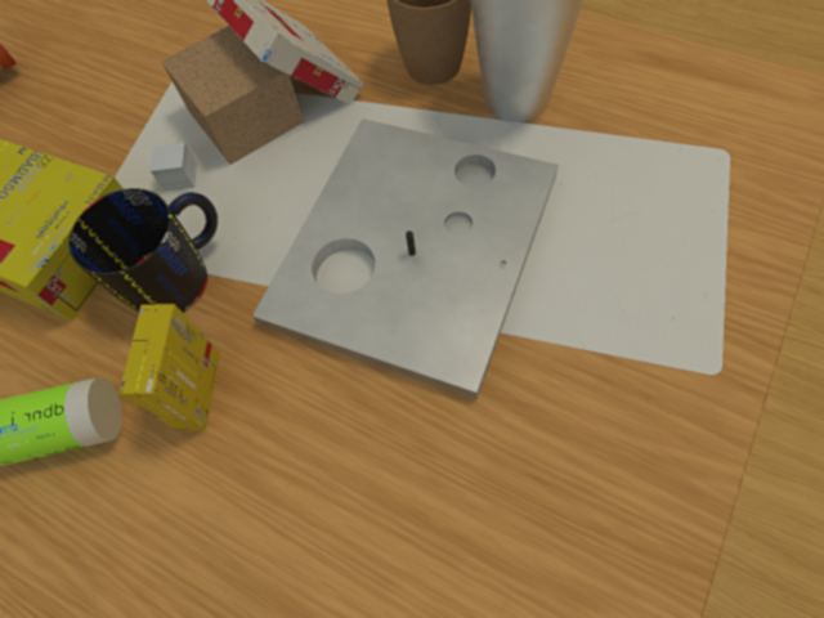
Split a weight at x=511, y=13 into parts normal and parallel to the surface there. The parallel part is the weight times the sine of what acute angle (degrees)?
85 degrees
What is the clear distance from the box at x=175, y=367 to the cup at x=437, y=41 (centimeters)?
29.8 cm
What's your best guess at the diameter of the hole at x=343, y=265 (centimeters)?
4.9 cm
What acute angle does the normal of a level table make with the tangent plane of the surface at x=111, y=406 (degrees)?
0 degrees
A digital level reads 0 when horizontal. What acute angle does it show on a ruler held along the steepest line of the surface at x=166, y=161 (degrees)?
1 degree
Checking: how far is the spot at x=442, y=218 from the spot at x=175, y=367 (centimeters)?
22.3 cm
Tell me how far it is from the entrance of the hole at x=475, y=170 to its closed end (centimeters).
1.1 cm
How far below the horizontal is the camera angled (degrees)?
62 degrees
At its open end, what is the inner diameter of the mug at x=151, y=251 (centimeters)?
6.9 cm
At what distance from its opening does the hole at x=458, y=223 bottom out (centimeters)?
0.6 cm
